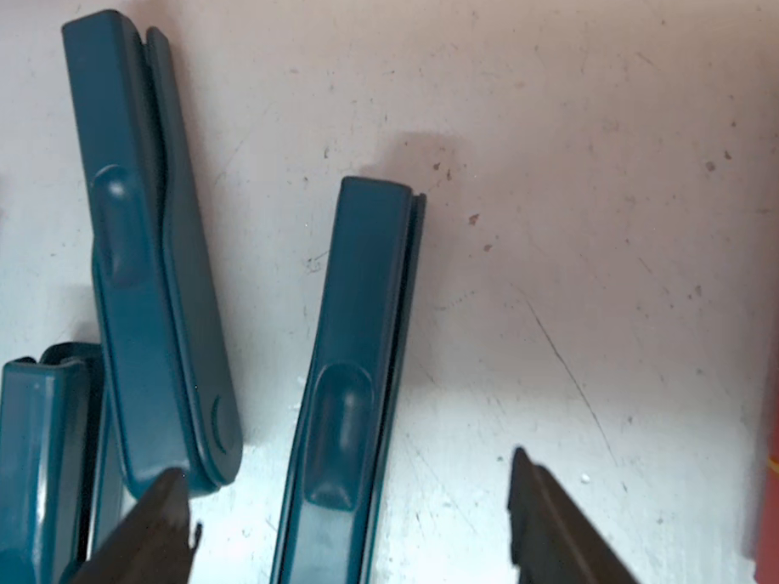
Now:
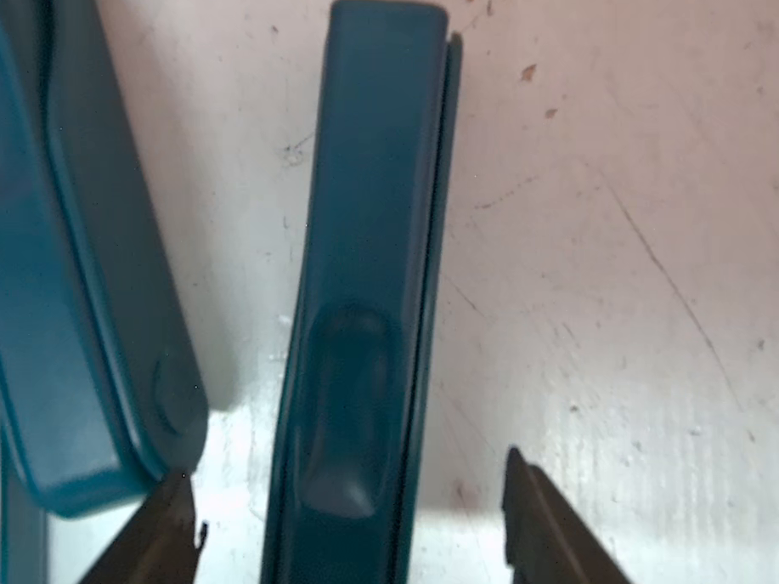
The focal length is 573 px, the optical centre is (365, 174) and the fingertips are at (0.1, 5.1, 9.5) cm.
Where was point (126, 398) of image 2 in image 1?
[197, 422]
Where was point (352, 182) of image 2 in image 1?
[348, 290]
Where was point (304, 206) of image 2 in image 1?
[318, 301]
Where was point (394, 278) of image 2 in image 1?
[372, 353]
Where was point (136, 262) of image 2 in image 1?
[206, 332]
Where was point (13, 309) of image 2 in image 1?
[130, 358]
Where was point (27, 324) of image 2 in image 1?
[138, 368]
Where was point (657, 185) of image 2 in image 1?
[559, 302]
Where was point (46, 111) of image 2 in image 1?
[162, 234]
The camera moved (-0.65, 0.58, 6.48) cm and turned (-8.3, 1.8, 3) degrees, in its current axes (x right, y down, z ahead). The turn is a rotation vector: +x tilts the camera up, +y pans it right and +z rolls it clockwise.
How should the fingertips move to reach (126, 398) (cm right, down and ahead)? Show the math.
Match in image 1: (197, 422)
Lens distortion: small
Corrected for the turn = (197, 422) rotated by (8.3, -1.8, -3) degrees = (197, 339)
Shift in x = 197 - 126 = 71 px
Pixels from centre = 197 - 365 = -168 px
Depth = (focal length * move right - pixels from centre * move ahead) / shift = (573 * (-0.65) - (-168) * 6.48) / 71 = (-372.45 - (-1088.64)) / 71 = 716.19 / 71 = 10.1 cm
Right of the camera ~ -4.2 cm
Down from the camera ~ 3.7 cm
From the fingertips = (right, down, depth) - fingertips = (-4.2, 3.7, 10.1) - (0.1, 5.1, 9.5) = (-4.3, -1.4, 0.6) cm
Would closing now pinch that exact spot? maybe
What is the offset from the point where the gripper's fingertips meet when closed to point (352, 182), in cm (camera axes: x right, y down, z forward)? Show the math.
Match in image 1: (348, 290)
Lens distortion: small, but non-square pixels can throw off triangulation
Depth ~ 10.3 cm
Right of the camera = (x - centre x) * depth / focal length = (352 - 365) * 10.3 / 573 = -0.2 cm
Down from the camera = (y - centre y) * depth / focal length = (182 - 174) * 10.3 / 573 = 0.1 cm
From the fingertips = (right, down, depth) - fingertips = (-0.2, 0.1, 10.3) - (0.1, 5.1, 9.5) = (-0.3, -5.0, 0.8) cm
Would closing now pinch that exact spot? no
